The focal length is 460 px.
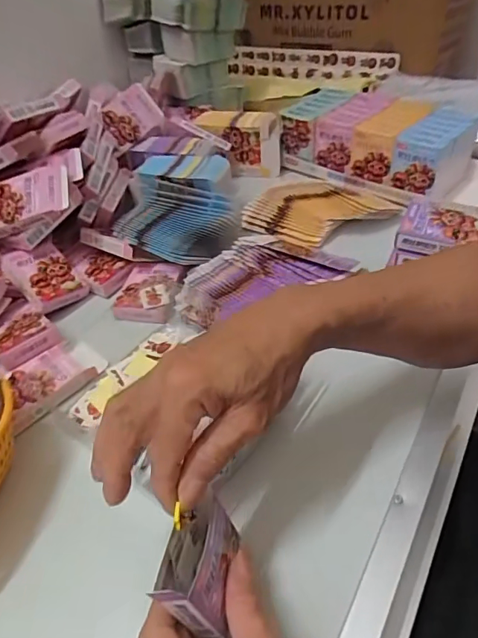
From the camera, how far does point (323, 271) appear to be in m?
0.549

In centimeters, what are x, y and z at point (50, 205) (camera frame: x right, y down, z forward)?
(-22.8, -13.7, 55.9)

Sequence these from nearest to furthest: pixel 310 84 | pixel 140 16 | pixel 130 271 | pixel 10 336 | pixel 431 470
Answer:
pixel 431 470 → pixel 10 336 → pixel 130 271 → pixel 140 16 → pixel 310 84

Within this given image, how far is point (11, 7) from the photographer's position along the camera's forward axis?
972 mm

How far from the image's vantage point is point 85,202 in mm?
647

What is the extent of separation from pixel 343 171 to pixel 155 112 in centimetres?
32.5

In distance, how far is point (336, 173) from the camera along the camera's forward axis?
0.756 m

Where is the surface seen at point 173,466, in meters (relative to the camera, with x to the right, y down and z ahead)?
(-0.037, 0.083, 0.261)

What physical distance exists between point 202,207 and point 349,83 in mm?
608

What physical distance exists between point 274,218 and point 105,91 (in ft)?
1.272

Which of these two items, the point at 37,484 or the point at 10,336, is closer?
the point at 37,484

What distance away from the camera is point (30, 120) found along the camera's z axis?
2.156 feet

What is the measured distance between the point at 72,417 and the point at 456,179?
676 mm

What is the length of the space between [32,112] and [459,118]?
2.093ft

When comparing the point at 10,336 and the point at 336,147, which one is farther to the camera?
the point at 336,147

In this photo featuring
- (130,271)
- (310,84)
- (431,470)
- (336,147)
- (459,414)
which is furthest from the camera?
(310,84)

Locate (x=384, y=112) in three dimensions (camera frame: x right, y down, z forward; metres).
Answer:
(0.229, -0.324, 0.728)

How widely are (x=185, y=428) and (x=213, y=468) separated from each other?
32 mm

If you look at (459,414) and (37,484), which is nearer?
(37,484)

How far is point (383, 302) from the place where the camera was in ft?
1.020

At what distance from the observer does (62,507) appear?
0.405 m

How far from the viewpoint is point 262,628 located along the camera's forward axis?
27.5cm

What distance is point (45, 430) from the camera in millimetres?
450
